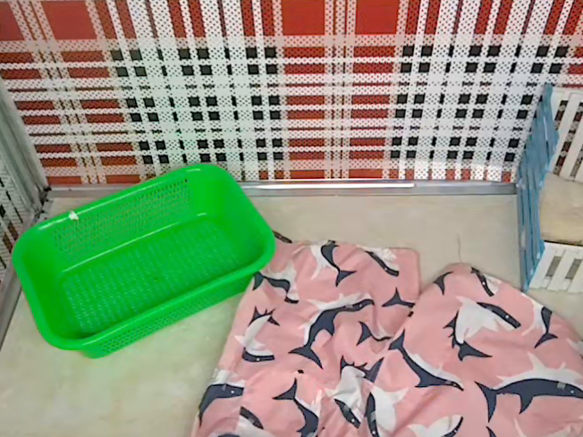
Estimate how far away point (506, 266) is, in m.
1.114
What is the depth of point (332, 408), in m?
0.935
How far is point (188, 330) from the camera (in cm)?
103.9
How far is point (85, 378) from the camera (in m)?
0.989
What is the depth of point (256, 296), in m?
1.006
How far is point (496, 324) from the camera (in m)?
1.041
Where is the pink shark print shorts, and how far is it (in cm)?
(337, 377), 96.7 cm
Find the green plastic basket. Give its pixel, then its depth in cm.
(115, 273), 111.0 cm
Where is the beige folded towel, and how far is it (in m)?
(574, 210), 1.142 m
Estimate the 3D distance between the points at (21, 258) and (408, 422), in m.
0.647
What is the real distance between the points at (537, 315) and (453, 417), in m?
0.230
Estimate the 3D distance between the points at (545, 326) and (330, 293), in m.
0.346
